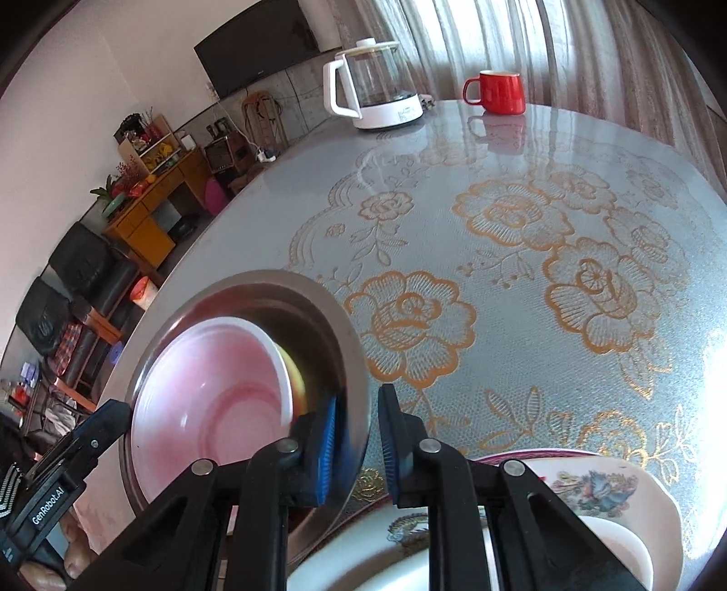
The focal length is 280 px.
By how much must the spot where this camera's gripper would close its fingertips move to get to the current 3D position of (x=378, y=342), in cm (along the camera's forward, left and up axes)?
(4.5, -1.3, 2.2)

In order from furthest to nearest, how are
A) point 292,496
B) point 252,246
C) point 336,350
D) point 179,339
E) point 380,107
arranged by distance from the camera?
point 380,107, point 252,246, point 179,339, point 336,350, point 292,496

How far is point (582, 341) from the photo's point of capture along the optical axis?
0.130 metres

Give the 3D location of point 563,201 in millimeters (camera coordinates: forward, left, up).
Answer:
(197, -201, 113)

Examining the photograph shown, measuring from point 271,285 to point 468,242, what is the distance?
15.0cm

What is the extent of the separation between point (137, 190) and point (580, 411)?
293.7cm

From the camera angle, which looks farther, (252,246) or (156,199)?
(156,199)

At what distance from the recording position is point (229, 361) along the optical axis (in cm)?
14.4

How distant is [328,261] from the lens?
233 millimetres

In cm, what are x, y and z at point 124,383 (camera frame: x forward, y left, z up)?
(23.5, 26.8, -7.5)

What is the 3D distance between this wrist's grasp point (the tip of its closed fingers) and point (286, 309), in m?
0.059

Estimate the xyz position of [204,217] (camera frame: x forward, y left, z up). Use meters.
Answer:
(2.379, 1.515, 1.008)

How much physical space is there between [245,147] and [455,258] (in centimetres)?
239.8

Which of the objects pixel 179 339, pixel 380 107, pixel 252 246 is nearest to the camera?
pixel 179 339

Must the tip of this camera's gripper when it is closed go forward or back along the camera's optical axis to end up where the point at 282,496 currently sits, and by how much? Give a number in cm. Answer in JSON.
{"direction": "back", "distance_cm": 6.9}

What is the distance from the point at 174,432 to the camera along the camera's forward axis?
0.439 feet

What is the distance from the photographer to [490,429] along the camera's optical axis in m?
0.124

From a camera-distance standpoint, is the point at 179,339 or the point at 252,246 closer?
the point at 179,339

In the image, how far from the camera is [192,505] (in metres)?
0.050

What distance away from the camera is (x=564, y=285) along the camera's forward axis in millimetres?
154

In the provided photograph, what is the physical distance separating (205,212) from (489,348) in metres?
2.901

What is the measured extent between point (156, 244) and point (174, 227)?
0.480 m

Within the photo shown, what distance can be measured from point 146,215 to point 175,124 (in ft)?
3.372

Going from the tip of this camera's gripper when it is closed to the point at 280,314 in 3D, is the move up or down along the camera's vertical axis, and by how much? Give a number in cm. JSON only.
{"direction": "up", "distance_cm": 3.9}

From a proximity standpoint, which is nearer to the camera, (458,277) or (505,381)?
(505,381)

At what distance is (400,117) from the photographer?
37.3cm

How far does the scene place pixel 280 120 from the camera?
63.14 inches
